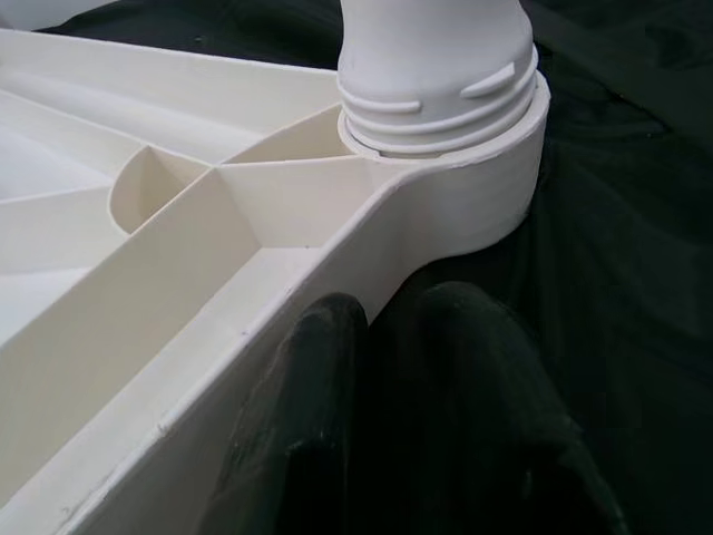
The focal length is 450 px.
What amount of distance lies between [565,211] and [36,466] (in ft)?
0.54

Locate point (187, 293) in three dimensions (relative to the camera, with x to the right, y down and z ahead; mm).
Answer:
(-52, 10, 140)

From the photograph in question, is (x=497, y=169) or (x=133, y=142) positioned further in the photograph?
(x=133, y=142)

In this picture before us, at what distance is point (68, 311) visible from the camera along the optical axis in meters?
0.12

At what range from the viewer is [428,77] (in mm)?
102

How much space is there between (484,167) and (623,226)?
52 mm

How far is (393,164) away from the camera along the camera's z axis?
0.371 ft

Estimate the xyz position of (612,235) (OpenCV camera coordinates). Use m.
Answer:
(0.073, -0.007, 0.128)

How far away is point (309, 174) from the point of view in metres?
0.13

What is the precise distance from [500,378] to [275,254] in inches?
4.01

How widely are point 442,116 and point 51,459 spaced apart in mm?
132

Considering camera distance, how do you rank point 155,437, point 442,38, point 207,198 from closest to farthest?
point 155,437 → point 442,38 → point 207,198

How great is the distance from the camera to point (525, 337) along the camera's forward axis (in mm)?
74

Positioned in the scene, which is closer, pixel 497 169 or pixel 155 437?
pixel 155 437

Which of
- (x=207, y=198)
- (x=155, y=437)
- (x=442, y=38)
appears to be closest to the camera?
(x=155, y=437)

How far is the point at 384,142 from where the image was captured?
0.379 feet

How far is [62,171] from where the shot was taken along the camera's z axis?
0.23 m

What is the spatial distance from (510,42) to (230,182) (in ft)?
0.29

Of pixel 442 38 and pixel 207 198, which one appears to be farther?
pixel 207 198

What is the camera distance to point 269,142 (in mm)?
147

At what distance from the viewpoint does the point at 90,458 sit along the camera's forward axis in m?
0.12

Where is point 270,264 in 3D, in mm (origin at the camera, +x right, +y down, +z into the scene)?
(-28, 1, 150)
